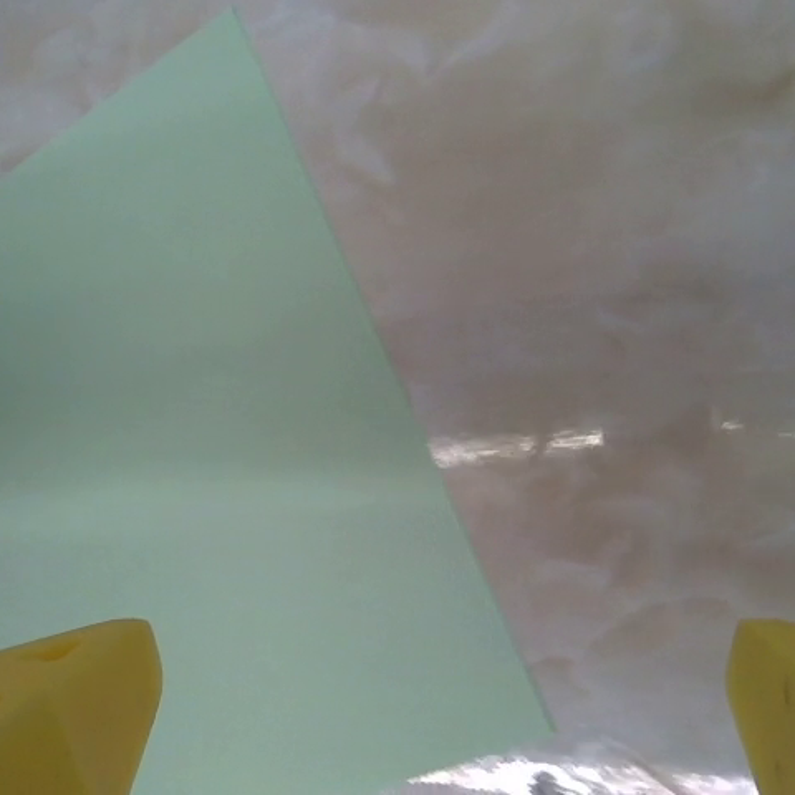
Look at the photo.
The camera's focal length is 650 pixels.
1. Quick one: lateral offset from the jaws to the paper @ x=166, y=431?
2.8 inches to the left.
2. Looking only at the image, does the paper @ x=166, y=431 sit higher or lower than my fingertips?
Higher.
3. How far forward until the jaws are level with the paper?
3.1 inches.
